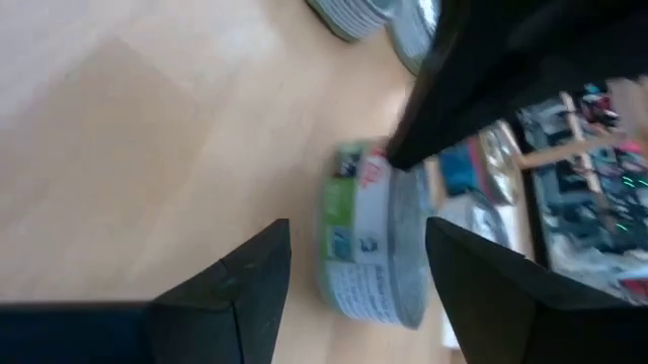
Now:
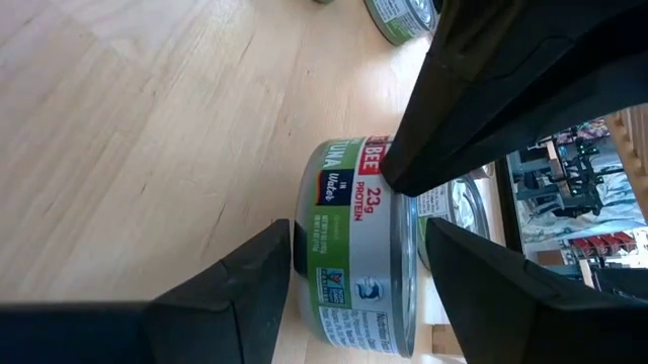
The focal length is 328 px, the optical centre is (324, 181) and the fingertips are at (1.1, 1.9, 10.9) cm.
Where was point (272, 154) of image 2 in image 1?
[300, 165]
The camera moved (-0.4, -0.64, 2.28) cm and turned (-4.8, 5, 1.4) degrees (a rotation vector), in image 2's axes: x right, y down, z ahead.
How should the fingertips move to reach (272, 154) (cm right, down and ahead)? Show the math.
In image 1: (300, 165)
Lens distortion: small, but there's too little parallax to triangulate reliably
Depth by eye ≈ 14.4 cm
Right of the camera = (x − centre x) × depth / focal length = (272 − 324) × 14.4 / 328 = -2.3 cm
Down from the camera = (y − centre y) × depth / focal length = (154 − 181) × 14.4 / 328 = -1.2 cm
From the fingertips = (right, down, depth) − fingertips = (-2.3, -1.2, 14.4) − (1.1, 1.9, 10.9) = (-3.4, -3.1, 3.5) cm
Between the fingers? no
